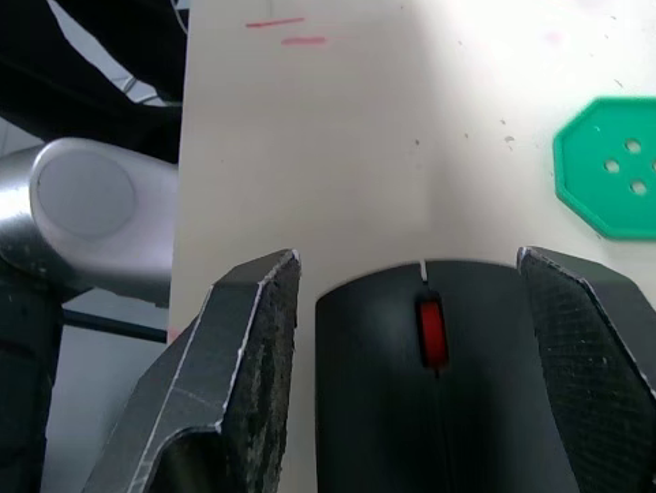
The surface at (461,409) has a depth from the camera of 4 inches.
The surface at (653,269) appears at a camera distance of 5 inches.
The range from the camera to the surface at (457,369) is 4 inches.
The direct distance between the surface at (53,242) and the surface at (424,272) works out to 10 inches.
Between the surface at (653,269) and the surface at (461,409), the distance is 3 inches.
Seen from the camera, the surface at (53,242) lies further off than the surface at (398,271) by about 7 inches.
As the crow flies, the surface at (457,369) to the surface at (382,470) is 1 inch.
Seen from the camera, the surface at (382,470) lies at a depth of 4 inches.
